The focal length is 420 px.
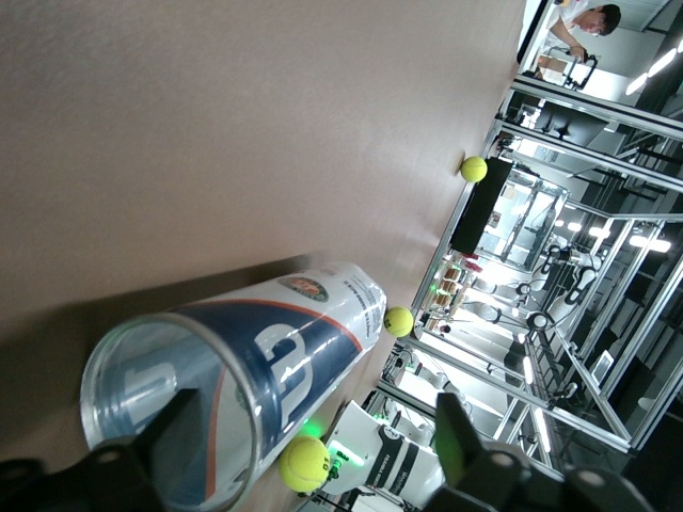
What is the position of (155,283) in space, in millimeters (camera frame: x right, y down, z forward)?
(-77, 9, 168)

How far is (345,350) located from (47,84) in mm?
166

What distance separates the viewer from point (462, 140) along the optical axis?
91.7 centimetres

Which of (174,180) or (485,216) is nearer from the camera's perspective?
(174,180)

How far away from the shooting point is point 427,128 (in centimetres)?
52.5

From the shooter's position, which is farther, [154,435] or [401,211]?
[401,211]

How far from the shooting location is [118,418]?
0.552ft

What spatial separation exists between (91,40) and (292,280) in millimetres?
144

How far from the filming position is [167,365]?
18.6 cm

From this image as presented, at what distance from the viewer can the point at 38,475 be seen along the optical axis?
3.92 inches

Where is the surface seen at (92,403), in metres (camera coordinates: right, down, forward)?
(-0.097, 0.055, 0.158)

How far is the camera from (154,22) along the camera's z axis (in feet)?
0.390

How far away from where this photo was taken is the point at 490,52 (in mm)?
756

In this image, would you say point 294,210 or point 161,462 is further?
point 294,210

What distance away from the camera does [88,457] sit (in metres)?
0.106

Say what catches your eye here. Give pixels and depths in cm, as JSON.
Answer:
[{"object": "can", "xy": [288, 347], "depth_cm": 16.9}]

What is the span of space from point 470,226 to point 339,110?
6.340 feet

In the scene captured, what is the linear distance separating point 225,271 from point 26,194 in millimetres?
113
